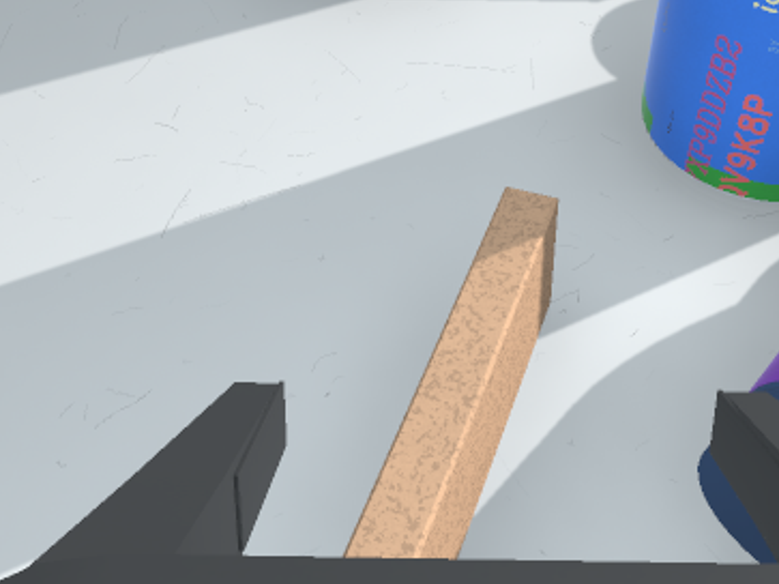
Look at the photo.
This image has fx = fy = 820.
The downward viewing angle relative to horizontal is 53°.
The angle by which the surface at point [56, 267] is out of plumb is 90°.
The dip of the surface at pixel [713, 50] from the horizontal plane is 90°.
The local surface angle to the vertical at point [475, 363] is 89°.
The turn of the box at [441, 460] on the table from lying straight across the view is 67°.
